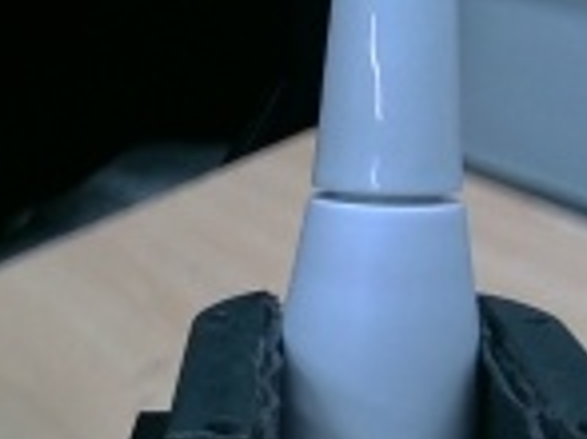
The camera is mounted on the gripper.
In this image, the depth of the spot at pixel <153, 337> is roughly 46.9 cm.
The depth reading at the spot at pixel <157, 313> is 48.9 cm.
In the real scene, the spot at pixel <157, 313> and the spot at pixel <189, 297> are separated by 2.2 cm, point to point.
